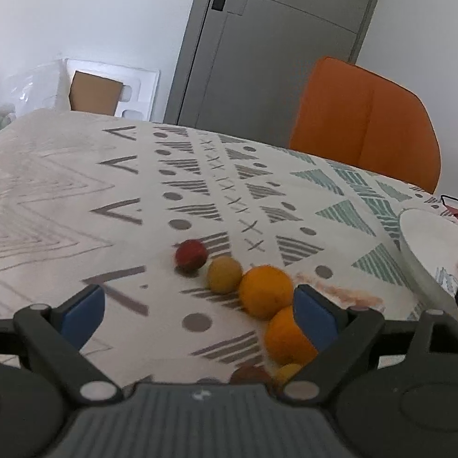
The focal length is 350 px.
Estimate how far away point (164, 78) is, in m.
1.57
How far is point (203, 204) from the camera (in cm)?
32.7
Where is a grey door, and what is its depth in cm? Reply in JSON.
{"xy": [288, 3], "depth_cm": 141.1}
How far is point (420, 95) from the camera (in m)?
1.14
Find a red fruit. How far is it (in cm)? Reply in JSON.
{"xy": [191, 255], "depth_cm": 24.6}
